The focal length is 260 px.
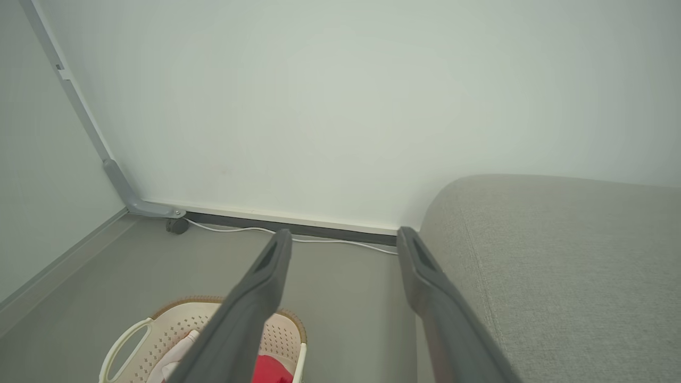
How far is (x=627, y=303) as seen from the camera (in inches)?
9.10

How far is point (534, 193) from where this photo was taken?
0.402 m

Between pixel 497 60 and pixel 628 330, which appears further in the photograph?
pixel 497 60

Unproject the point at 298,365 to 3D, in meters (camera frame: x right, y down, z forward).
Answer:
(-0.059, 0.224, 0.379)

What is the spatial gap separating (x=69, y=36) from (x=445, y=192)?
38.02 inches

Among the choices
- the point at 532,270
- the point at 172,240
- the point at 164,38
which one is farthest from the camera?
the point at 172,240

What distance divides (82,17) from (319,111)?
1.972ft

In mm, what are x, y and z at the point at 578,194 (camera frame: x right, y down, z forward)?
(364, -26, 387)

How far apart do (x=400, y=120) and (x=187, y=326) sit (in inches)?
24.71

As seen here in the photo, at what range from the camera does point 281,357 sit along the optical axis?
1.765 feet

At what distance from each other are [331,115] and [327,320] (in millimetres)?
489

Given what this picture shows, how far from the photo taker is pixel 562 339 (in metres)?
0.223

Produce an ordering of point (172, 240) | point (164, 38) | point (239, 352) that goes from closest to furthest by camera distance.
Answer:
1. point (239, 352)
2. point (164, 38)
3. point (172, 240)

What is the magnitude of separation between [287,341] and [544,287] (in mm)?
432

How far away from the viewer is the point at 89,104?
71.7 centimetres

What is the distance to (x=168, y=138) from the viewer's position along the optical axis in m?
0.748

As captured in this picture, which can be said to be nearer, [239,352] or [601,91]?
[239,352]

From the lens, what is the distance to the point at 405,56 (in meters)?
0.520

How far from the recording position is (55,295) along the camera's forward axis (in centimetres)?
68.3

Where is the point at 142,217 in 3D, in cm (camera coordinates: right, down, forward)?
(-72.5, 2.0, 95.7)

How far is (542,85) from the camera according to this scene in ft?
1.651

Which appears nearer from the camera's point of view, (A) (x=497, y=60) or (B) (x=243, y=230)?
(A) (x=497, y=60)

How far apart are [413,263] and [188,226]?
0.987 m
